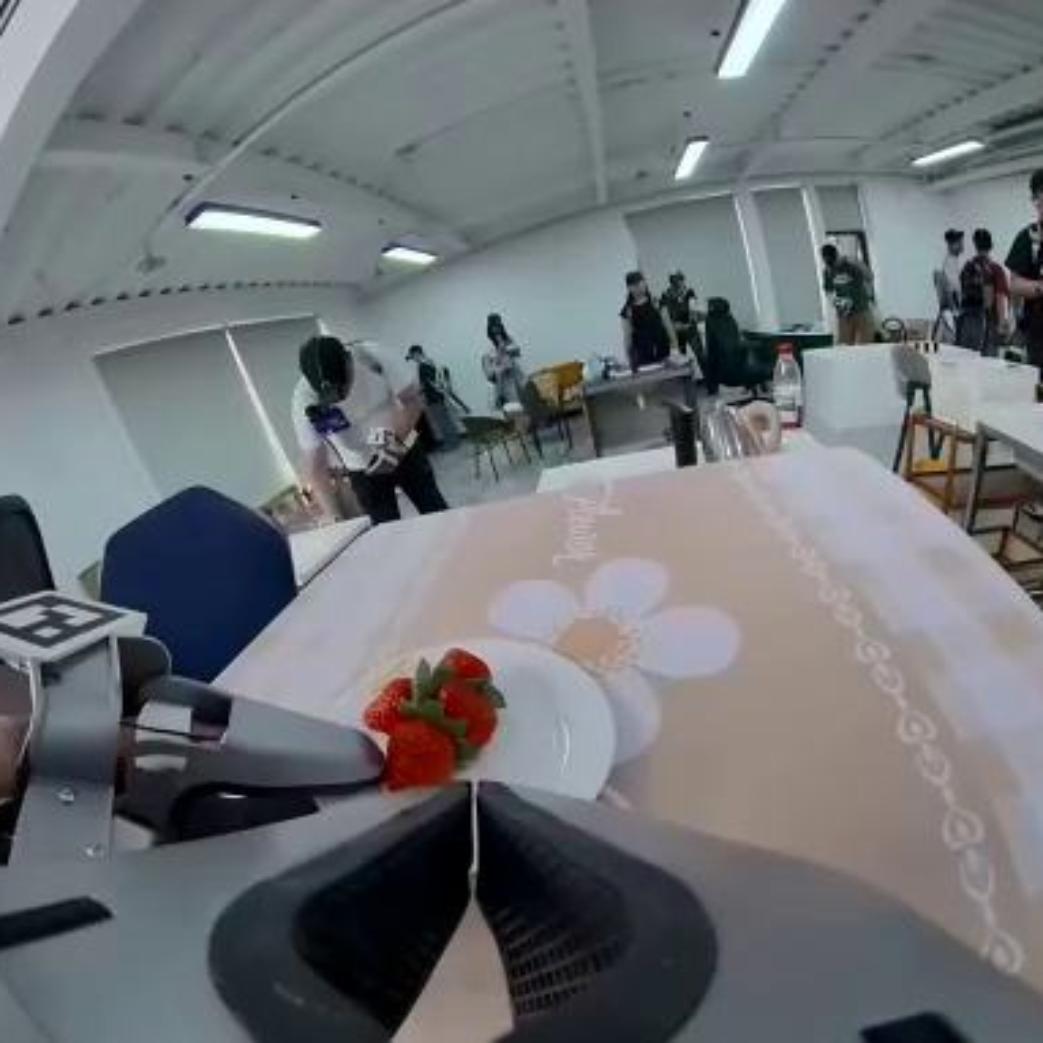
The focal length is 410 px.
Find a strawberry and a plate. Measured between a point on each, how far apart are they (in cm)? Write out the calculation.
Strawberry: at (420, 752), depth ≈ 17.3 cm
Plate: at (554, 742), depth ≈ 19.9 cm
Gap in the image plane ≈ 6.4 cm
Depth gap = 19.9 − 17.3 = 2.6 cm
Straight-line distance = √(gap in the image plane² + depth gap²) = √(6.4² + 2.6²) = 6.9 cm
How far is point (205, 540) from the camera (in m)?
0.797
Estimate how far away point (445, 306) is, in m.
4.478
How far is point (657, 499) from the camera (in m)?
0.378
